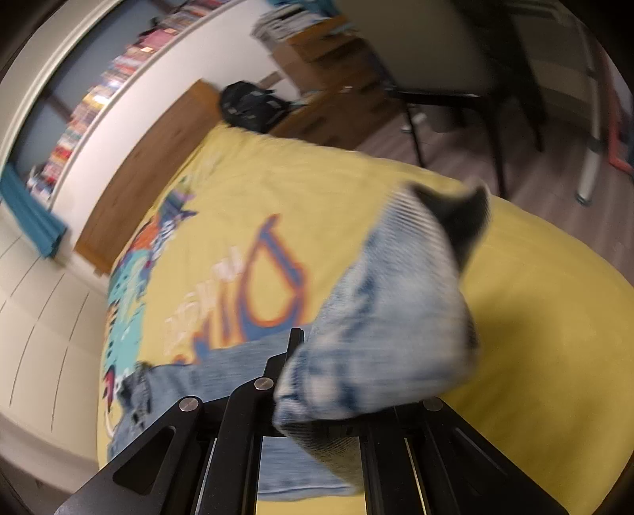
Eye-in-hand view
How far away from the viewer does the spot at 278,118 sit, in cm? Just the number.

123.9

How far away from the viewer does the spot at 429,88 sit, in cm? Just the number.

56.0

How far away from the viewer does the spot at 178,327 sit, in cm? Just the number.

45.6

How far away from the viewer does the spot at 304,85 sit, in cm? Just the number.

129.4

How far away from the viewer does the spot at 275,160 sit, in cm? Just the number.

65.1

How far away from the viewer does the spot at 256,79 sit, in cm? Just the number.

126.1

